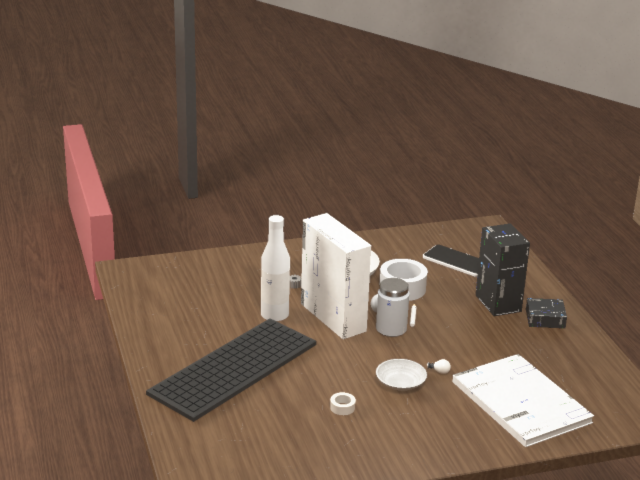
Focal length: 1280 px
(1) Estimate the distance between the camera and pixel x=345, y=208.
Solution: 4.70 m
(2) Checking: how far is the bowl near x=401, y=374 from my camera right now?
Solution: 2.57 m
(3) Need depth of the box near x=546, y=313 from the camera.
Solution: 2.74 m
